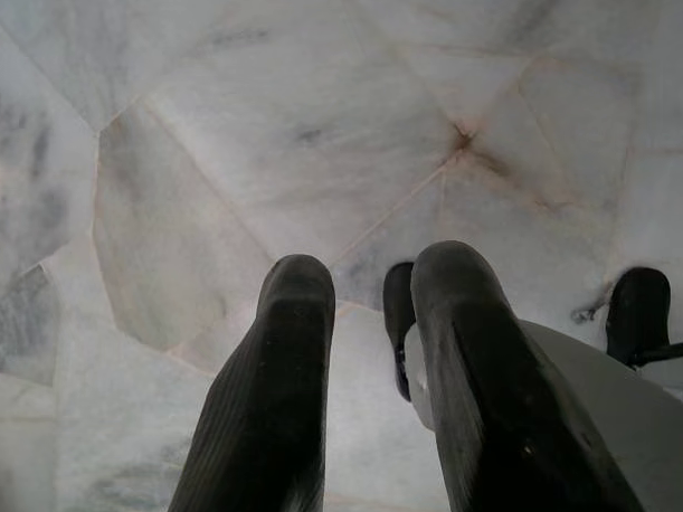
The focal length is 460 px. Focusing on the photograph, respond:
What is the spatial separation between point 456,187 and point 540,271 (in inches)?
6.55

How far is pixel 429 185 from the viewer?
0.651 m

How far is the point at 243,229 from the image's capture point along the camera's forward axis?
2.216ft

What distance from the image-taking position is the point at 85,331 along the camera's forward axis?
2.331 feet

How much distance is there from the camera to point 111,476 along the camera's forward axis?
0.733m

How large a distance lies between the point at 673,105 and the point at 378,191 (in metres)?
0.415

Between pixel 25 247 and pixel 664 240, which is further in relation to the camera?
pixel 25 247

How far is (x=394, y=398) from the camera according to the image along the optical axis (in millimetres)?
676

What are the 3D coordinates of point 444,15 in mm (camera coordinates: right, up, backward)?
(140, 329, -621)

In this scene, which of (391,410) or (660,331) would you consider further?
(391,410)

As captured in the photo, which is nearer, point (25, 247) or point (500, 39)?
point (500, 39)

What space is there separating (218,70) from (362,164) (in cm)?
24.7

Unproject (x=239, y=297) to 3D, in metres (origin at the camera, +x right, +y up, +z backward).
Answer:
(-0.153, -0.063, -0.690)

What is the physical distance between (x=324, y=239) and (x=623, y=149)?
431mm

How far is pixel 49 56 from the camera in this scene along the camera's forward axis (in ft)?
2.197

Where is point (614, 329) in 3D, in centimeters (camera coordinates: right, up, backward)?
(36.7, -9.9, -61.5)

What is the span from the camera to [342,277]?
26.54 inches

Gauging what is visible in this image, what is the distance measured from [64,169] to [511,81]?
65.8 cm

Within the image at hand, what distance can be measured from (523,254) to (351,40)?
383 mm

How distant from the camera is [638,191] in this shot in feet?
2.044

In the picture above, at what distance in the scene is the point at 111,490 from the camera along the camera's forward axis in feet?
2.414
